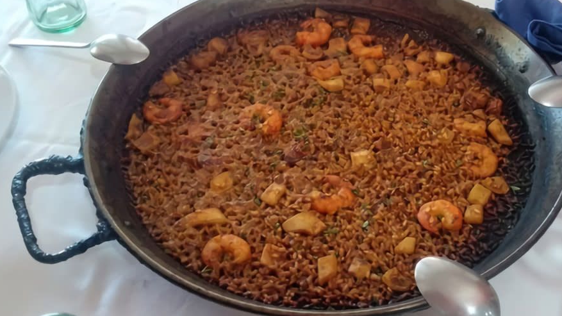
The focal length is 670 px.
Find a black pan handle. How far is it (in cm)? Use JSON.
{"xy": [26, 221], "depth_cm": 58.1}
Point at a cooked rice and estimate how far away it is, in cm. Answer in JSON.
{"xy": [328, 147], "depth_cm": 73.1}
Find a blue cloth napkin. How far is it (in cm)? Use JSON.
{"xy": [556, 33], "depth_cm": 77.0}
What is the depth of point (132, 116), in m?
0.73
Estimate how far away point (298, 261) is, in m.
0.63
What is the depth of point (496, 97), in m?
0.78
